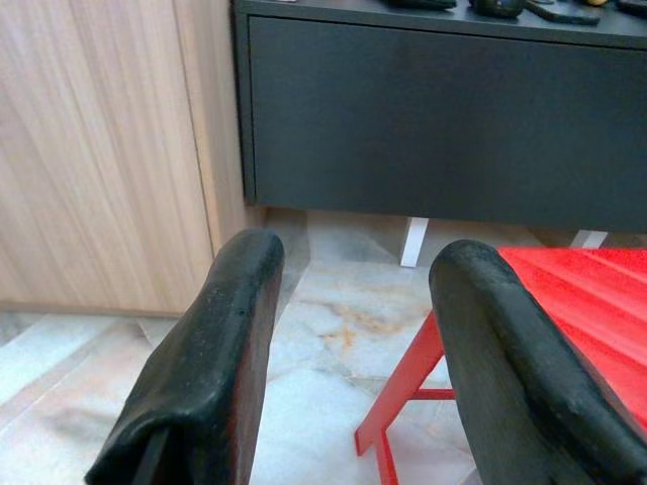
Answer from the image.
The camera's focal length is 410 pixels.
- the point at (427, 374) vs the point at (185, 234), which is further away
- The point at (185, 234) is further away.
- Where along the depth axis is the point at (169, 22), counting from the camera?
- It's 41.2cm away.
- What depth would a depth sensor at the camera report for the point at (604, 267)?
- Looks like 34.0cm.
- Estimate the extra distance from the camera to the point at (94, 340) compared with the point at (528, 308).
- 68.5cm behind.
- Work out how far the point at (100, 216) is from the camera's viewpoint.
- 57.6cm from the camera.
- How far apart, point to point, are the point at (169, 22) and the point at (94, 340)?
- ~59.8cm
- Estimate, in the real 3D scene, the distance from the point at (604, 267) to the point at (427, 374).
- They're about 19.5cm apart.
